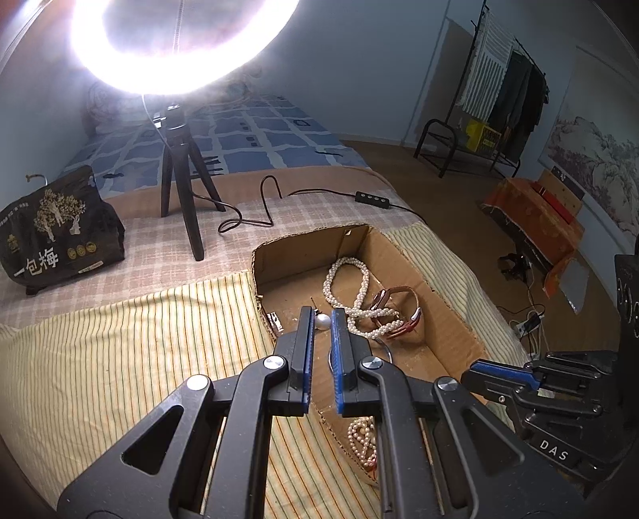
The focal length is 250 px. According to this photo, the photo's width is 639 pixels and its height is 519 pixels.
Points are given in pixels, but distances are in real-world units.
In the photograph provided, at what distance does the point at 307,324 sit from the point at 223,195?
377 millimetres

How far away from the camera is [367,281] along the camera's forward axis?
31.0cm

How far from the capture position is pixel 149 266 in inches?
10.98

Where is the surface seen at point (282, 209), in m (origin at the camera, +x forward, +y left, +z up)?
(0.413, 0.064, 0.073)

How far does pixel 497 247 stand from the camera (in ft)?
3.688

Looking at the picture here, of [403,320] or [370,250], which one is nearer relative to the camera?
[403,320]

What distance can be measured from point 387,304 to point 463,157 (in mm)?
2504

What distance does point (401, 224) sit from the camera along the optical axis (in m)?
0.448

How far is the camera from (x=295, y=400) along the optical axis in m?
0.065

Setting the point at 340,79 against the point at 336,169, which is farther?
the point at 340,79

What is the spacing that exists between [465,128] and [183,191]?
7.532 feet

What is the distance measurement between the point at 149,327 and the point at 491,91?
2.360m

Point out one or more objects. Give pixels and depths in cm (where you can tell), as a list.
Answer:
- controller (374,198): 47.5 cm
- yellow striped cloth (120,351): 18.7 cm
- cardboard box (445,310): 24.5 cm
- ring light tripod (180,180)
- black snack bag (60,232)
- pearl earring (322,319)

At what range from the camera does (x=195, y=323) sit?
0.239 meters

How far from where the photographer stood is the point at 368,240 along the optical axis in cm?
32.8

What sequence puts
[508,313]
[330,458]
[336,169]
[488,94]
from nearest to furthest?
[330,458] → [336,169] → [508,313] → [488,94]

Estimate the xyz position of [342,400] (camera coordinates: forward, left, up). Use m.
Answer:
(0.067, -0.007, -0.046)

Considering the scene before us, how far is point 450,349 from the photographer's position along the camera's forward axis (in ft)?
0.787
